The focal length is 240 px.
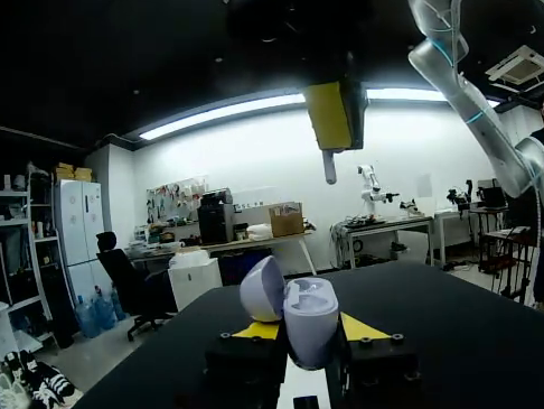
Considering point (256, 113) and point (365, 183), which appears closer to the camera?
point (365, 183)

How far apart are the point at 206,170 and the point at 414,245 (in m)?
3.056

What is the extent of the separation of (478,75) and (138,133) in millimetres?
5595

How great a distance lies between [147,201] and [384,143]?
147.37 inches

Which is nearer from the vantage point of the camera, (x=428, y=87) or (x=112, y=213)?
(x=428, y=87)

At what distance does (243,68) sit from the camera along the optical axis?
2888mm

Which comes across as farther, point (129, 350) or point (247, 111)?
point (247, 111)

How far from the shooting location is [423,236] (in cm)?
241.0

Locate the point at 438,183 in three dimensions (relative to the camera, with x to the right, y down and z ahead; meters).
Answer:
(2.356, -0.364, 2.785)

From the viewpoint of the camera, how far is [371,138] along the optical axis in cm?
301.9

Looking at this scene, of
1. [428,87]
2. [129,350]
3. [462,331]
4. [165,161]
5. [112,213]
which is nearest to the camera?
[462,331]

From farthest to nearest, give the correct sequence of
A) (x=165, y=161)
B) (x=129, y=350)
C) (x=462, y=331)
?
(x=165, y=161) → (x=129, y=350) → (x=462, y=331)

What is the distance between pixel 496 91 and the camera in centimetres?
224.5

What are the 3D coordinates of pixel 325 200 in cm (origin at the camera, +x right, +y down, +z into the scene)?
(69.5, -6.2, 305.3)

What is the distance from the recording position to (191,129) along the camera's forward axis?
3.490 m

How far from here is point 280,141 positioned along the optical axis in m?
3.226

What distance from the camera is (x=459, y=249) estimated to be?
2627 millimetres

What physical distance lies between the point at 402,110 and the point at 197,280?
3.526m

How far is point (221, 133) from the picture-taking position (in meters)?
3.393

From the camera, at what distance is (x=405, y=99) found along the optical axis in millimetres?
2830

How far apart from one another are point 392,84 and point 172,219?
3.709m

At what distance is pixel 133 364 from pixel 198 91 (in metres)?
3.416

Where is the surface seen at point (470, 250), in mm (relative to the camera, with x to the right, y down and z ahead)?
(2925, 635, 2552)
